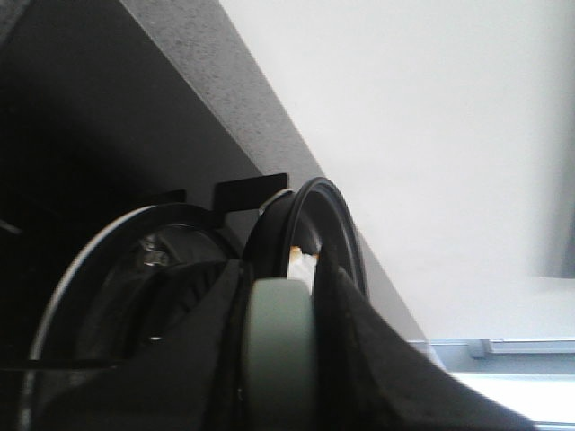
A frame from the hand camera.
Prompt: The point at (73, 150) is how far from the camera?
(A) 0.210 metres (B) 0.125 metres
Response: (A)

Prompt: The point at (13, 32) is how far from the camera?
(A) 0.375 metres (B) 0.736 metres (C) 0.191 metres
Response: (C)

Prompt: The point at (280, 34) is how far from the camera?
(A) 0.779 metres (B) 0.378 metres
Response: (B)

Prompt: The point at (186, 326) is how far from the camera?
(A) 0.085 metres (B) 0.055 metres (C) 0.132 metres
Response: (A)

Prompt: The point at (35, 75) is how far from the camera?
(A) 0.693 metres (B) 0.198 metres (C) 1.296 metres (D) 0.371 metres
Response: (B)

